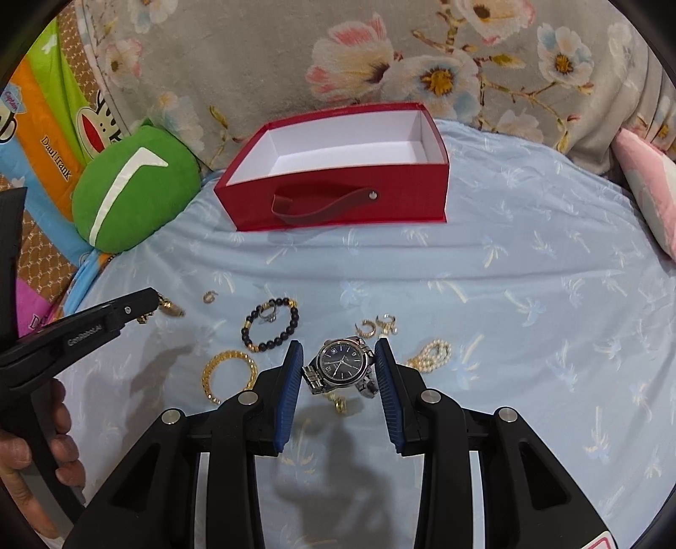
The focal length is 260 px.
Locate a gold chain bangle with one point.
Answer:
(227, 373)

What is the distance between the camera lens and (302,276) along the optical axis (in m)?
0.299

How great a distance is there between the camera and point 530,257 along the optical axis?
0.264 meters

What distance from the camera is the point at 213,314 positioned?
28.5cm

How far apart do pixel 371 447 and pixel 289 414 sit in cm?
12.3

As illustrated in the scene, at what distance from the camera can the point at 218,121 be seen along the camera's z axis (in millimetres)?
466

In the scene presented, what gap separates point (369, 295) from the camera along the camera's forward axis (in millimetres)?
263

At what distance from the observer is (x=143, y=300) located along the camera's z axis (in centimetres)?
15.7

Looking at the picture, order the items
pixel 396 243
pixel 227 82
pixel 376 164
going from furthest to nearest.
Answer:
pixel 227 82, pixel 396 243, pixel 376 164

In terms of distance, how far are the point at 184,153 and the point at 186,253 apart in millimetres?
318

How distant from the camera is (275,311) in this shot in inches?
10.71

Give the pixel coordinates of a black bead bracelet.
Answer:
[270, 323]

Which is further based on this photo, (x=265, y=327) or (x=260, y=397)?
(x=265, y=327)

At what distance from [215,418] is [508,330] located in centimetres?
24.4

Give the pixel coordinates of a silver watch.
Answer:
(340, 366)

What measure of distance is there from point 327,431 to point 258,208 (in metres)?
0.303

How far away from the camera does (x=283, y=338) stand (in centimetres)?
24.4

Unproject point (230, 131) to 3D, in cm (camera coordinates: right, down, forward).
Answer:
(-25.3, -35.1, 49.4)

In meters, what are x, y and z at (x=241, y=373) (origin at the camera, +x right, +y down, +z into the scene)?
(-0.093, 0.085, 0.227)

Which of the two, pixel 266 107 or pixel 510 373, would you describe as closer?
pixel 510 373
